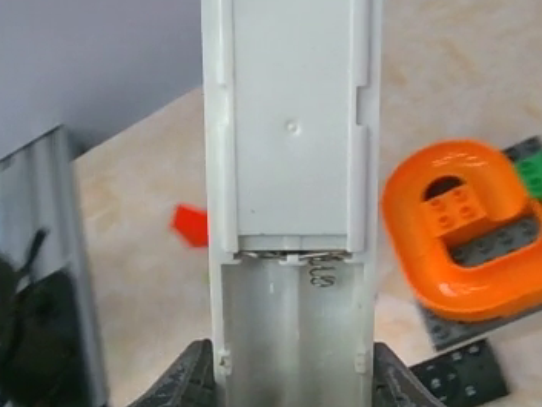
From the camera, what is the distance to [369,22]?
11.1 cm

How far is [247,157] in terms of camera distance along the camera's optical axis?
111 millimetres

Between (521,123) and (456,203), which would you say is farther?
(521,123)

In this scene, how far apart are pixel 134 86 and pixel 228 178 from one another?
0.667 meters

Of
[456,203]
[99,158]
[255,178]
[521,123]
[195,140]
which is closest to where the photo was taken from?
[255,178]

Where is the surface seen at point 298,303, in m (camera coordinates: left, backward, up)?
(-0.005, -0.120, -0.018)

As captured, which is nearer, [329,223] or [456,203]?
[329,223]

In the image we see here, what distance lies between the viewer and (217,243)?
0.115 metres

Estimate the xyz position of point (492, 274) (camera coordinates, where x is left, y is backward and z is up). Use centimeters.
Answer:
(-14.0, -40.9, -4.5)

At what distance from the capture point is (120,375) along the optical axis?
1.724 ft

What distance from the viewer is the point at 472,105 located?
0.533 metres

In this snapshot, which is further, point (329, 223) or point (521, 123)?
point (521, 123)

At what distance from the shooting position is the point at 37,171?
731mm

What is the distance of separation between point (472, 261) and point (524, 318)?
50 mm

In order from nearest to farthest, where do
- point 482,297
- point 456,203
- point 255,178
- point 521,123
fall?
point 255,178, point 482,297, point 456,203, point 521,123

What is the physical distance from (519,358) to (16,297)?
1.155ft

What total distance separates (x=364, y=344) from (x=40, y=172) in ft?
2.169

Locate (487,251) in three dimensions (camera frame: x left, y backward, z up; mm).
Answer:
(-145, -435, -32)

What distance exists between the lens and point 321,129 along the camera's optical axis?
111 millimetres

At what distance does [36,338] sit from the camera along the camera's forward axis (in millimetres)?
514

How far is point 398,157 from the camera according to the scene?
534 millimetres

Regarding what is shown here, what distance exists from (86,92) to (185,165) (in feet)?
0.581

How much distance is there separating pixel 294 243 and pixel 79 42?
64.2 cm
